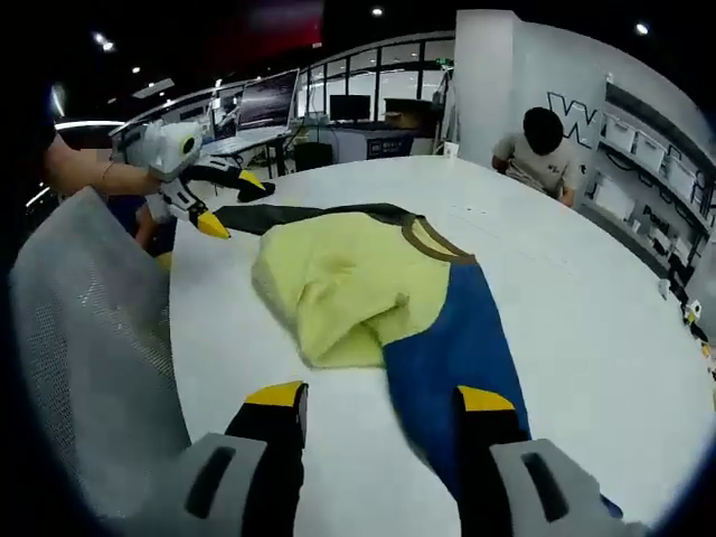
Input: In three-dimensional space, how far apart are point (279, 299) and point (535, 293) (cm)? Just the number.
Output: 34
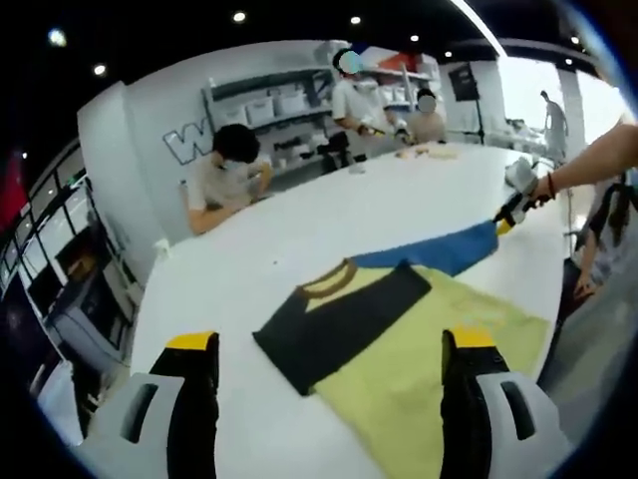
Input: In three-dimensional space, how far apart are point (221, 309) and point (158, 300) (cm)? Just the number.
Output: 30
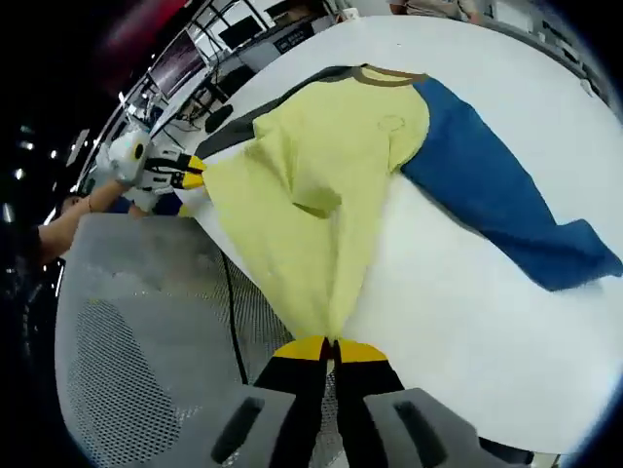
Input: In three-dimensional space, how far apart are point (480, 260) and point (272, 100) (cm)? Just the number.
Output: 46
